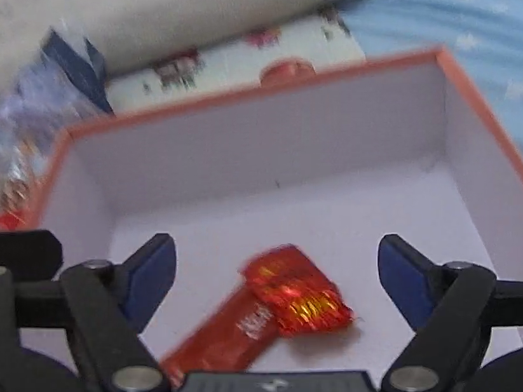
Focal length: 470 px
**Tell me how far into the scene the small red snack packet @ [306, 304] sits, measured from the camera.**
316 millimeters

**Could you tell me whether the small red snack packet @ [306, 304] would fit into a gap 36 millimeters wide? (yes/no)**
No

